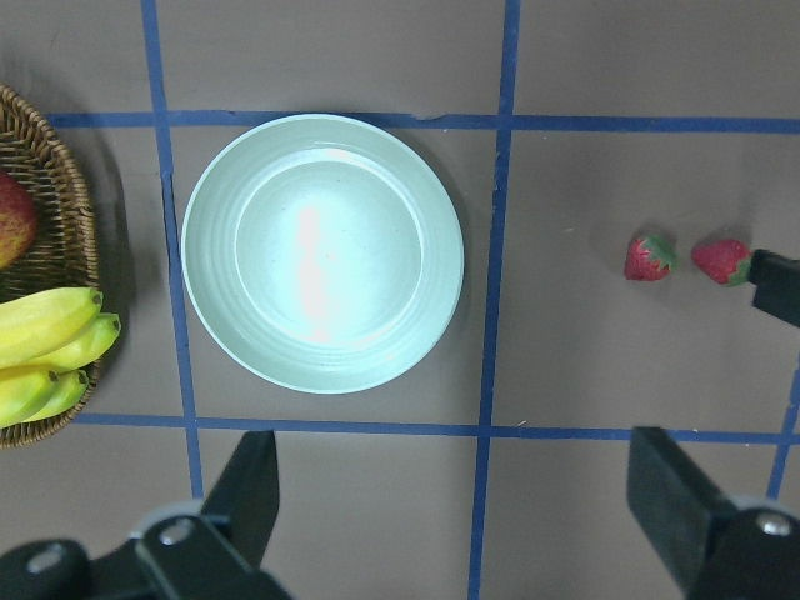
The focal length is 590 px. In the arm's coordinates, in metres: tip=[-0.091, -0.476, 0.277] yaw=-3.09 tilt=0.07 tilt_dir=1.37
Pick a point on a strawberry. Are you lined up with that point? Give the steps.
Strawberry: pixel (651, 255)
Going straight down, the gripper lands at: (440, 251)
Error right in the image ~ 0.142 m
Error up in the image ~ -0.002 m
Image right, in the arm's axes = (cos(yaw), sin(yaw)) = (cos(-3.09), sin(-3.09)) = (-0.999, -0.052)
Image up, in the arm's axes = (-sin(yaw), cos(yaw)) = (0.052, -0.999)
Move = error right * image right + error up * image up = 0.142 * (-0.999, -0.052) + (-0.002) * (0.052, -0.999) = (-0.142, -0.005) m
Goal = tip + move = (-0.091, -0.476) + (-0.142, -0.005) = (-0.233, -0.481) m
Distance to move = sqrt((-0.142)**2 + (-0.005)**2) = 0.142 m
Lined up (within 0.02 m)? 0.142 >= 0.02, so no
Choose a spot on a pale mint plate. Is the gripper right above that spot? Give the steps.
Pale mint plate: pixel (323, 246)
Going straight down, the gripper lands at: (440, 251)
Error right in the image ~ -0.085 m
Error up in the image ~ 0.003 m
Image right, in the arm's axes = (cos(yaw), sin(yaw)) = (cos(-3.09), sin(-3.09)) = (-0.999, -0.052)
Image up, in the arm's axes = (-sin(yaw), cos(yaw)) = (0.052, -0.999)
Move = error right * image right + error up * image up = -0.085 * (-0.999, -0.052) + 0.003 * (0.052, -0.999) = (0.085, 0.001) m
Goal = tip + move = (-0.091, -0.476) + (0.085, 0.001) = (-0.006, -0.475) m
Distance to move = sqrt(0.085**2 + 0.001**2) = 0.085 m
Lined up (within 0.02 m)? 0.085 >= 0.02, so no
